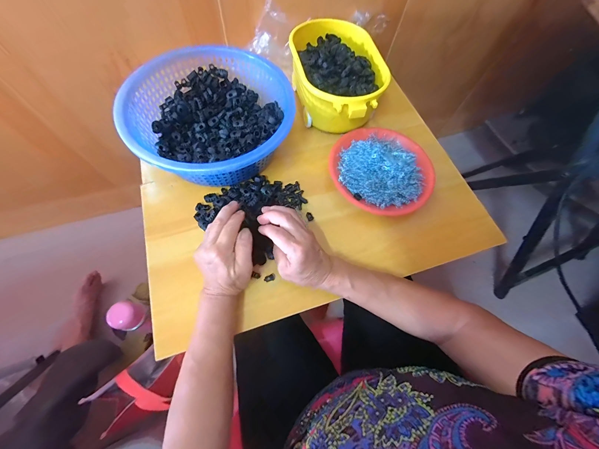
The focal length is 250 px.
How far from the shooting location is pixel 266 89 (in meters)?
0.485

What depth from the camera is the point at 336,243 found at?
1.410 feet

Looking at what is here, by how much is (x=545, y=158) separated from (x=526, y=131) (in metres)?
0.199

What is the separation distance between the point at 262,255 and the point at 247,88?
1.120 ft

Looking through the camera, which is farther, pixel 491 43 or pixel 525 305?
pixel 491 43

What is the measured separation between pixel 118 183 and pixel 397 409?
0.906 m

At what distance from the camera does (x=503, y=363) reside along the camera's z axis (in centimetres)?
26.4

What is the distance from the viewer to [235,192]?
0.445 metres

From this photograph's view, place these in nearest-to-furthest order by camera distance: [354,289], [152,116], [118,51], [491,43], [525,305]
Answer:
[354,289] < [152,116] < [118,51] < [525,305] < [491,43]

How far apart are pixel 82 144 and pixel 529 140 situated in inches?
68.98

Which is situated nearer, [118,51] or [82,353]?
[118,51]

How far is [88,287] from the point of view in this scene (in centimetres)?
76.5

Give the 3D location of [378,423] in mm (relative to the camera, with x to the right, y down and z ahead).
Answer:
(72, 182, 232)

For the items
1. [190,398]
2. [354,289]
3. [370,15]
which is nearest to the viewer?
[190,398]

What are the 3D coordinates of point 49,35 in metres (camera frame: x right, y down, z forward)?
(-0.466, -0.353, 0.473)

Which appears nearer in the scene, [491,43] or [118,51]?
[118,51]

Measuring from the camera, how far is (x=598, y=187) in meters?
0.943

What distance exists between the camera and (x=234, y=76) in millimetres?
501

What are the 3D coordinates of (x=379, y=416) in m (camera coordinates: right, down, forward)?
(0.075, 0.180, 0.238)

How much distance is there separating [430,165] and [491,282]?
0.685m

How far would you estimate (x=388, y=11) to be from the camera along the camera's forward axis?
61.8cm

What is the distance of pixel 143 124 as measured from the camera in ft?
1.441

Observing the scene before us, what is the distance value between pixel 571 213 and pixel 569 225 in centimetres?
6.1
